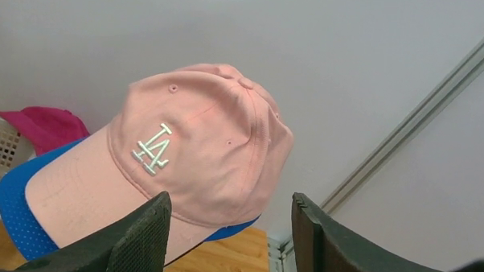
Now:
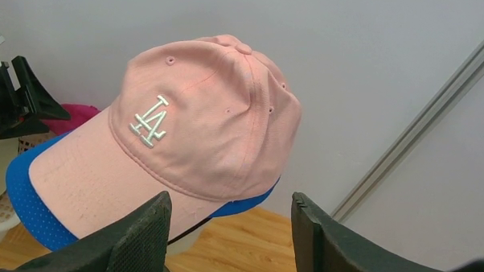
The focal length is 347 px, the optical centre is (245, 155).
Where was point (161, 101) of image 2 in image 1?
[164, 130]
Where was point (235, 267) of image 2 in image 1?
out of view
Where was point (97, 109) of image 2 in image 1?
[73, 114]
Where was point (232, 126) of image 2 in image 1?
[233, 158]
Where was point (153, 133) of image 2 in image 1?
[156, 162]
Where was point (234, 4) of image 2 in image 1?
[221, 22]
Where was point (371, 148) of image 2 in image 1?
[341, 166]
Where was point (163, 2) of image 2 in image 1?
[150, 14]
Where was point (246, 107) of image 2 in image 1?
[246, 139]
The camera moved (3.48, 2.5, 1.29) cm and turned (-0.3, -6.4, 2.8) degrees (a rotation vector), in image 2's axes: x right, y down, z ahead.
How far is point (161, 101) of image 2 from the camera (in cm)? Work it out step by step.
In image 1: (164, 130)
Lens distortion: small
With the camera's turn undone = (164, 130) rotated by (0.3, 6.4, -2.8) degrees = (203, 132)
Disparity in x = 203 − 161 = 42 px
Pixels from centre = 203 − 245 = -42 px
Depth = (focal length × move right − pixels from centre × move ahead) / disparity = (347 × 3.48 − (-42) × 1.29) / 42 = (1207.56 − (-54.18)) / 42 = 1261.74 / 42 = 30.0 cm
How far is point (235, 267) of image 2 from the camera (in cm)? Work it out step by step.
In image 1: out of view, so can't triangulate
Depth by eye ≈ 73.2 cm
